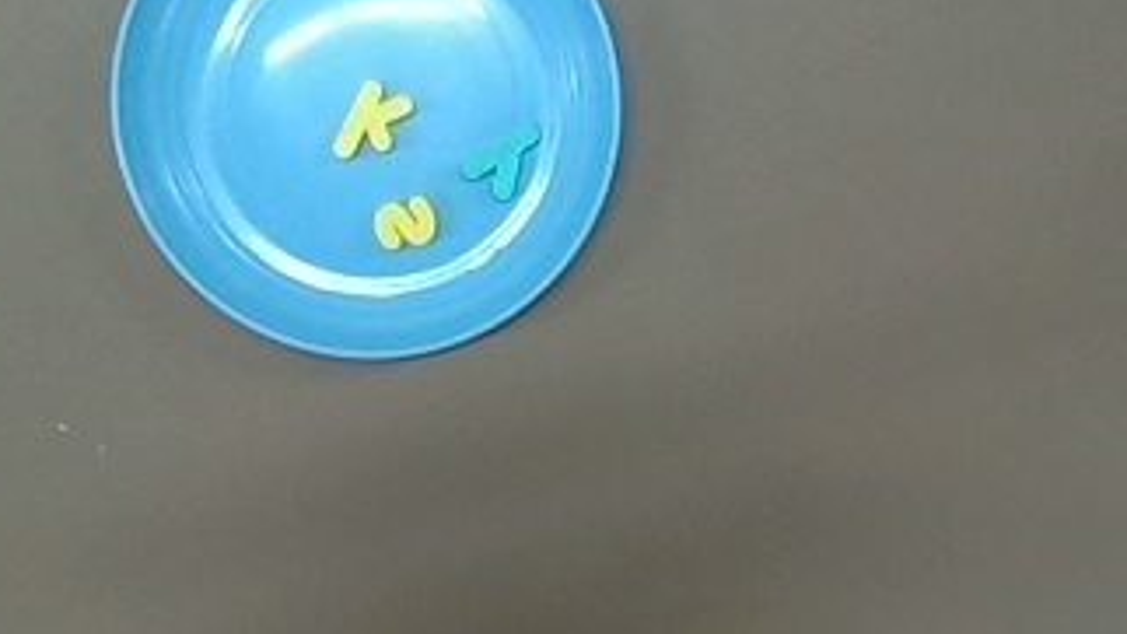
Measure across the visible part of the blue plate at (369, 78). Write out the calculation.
Actual size: about 19.4 cm
Edge pixels: (117, 103), (617, 103)
Size in pixels = 617 - 117 = 500 px
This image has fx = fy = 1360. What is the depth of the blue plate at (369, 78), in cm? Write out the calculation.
Depth = focal length * actual size / size in pixels = 1360 * 19.4 / 500 = 52.8 cm
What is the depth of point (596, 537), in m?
0.582
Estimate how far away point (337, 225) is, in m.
0.549
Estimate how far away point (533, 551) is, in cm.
58.1
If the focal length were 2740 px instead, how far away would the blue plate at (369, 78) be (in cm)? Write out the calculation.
Depth = focal length * actual size / size in pixels = 2740 * 19.4 / 500 = 106.3 cm
